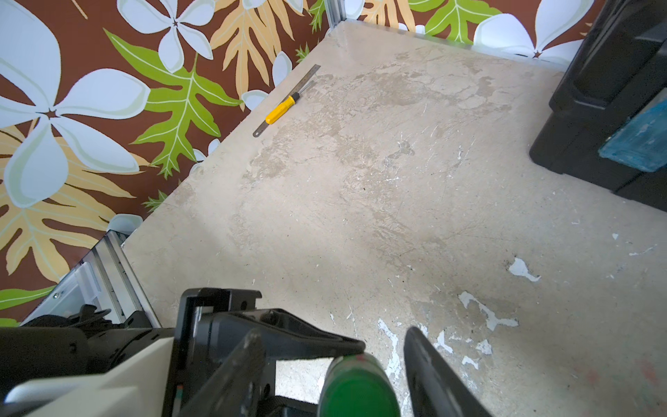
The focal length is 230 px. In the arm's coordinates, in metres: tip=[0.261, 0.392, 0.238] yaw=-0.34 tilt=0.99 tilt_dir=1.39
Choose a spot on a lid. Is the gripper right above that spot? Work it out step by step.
Lid: at (360, 386)
Where the gripper would land: (349, 343)
Gap right in the picture ≈ 0.009 m
Gap up in the picture ≈ -0.015 m
Picture right, in the arm's axes = (cos(yaw), sin(yaw)) = (cos(-0.34), sin(-0.34)) = (0.943, -0.333)
Picture up, in the arm's axes = (-sin(yaw), cos(yaw)) = (0.333, 0.943)
Move = gap right × picture right + gap up × picture up = 0.009 × (0.943, -0.333) + (-0.015) × (0.333, 0.943) = (0.003, -0.017) m
Target = tip + move = (0.261, 0.392) + (0.003, -0.017) = (0.264, 0.375) m
Length of the move = √(0.003² + (-0.017)²) = 0.017 m
Lined up (within 0.02 m)? 0.017 < 0.02, so yes
